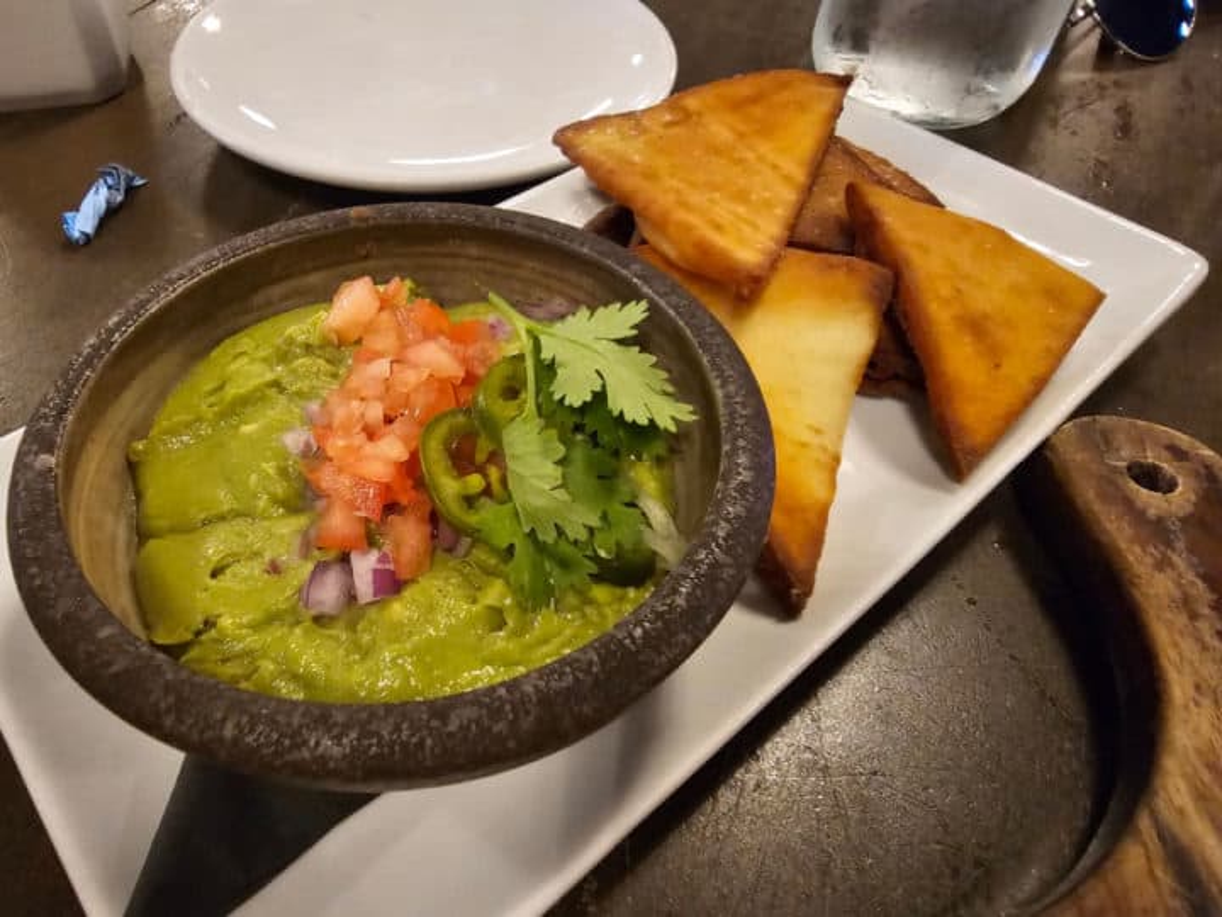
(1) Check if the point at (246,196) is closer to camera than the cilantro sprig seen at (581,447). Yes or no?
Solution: No
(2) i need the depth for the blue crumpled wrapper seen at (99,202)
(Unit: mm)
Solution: Approximately 428 mm
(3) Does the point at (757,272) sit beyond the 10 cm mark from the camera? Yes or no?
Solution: Yes
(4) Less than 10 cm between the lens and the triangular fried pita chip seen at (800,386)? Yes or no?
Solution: No
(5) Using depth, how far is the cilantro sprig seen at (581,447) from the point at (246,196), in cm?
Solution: Approximately 21.0 cm
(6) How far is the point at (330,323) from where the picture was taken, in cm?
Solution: Approximately 29.7 cm
